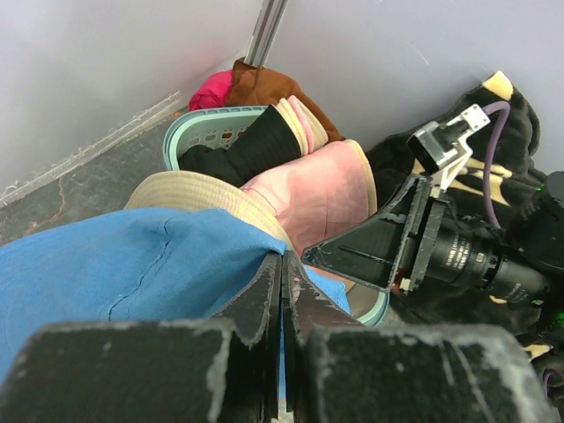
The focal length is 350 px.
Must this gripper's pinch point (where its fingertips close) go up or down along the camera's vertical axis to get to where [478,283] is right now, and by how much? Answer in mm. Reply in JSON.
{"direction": "down", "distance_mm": 42}

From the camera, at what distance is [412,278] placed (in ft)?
0.915

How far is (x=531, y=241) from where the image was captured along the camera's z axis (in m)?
0.257

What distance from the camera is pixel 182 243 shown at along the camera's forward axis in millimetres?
161

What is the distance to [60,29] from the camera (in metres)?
0.342

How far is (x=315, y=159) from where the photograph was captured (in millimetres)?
369

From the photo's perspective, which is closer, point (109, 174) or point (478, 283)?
point (478, 283)

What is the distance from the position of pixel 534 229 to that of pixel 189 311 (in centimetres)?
25.0

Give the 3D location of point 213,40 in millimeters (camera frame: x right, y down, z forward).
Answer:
(-125, -288, 580)

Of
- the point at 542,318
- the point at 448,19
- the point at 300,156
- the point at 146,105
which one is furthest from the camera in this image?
the point at 146,105

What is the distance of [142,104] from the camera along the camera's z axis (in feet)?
1.780

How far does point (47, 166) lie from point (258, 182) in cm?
32.4

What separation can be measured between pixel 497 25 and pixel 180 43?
0.452 metres

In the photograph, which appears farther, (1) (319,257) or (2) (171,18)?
(2) (171,18)

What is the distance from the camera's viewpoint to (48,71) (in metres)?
0.365

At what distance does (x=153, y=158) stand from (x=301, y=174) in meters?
0.302

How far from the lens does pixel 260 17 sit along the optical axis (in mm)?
643

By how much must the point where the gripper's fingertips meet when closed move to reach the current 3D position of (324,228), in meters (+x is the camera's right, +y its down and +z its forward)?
(0.045, 0.001, 0.245)

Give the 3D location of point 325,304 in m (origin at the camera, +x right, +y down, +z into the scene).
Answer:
(0.010, 0.024, 0.087)

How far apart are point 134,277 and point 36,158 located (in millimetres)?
385

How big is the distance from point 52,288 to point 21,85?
30.0 cm

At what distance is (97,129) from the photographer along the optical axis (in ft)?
1.625

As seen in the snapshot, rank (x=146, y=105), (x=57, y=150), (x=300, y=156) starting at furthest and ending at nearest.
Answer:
(x=146, y=105), (x=57, y=150), (x=300, y=156)

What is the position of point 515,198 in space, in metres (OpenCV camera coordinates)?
(0.319, -0.017, 0.476)

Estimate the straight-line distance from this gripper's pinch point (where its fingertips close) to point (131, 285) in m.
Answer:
0.073

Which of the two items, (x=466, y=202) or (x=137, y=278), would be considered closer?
(x=137, y=278)

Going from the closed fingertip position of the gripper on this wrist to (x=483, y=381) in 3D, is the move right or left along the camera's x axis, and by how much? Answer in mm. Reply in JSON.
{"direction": "right", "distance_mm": 20}
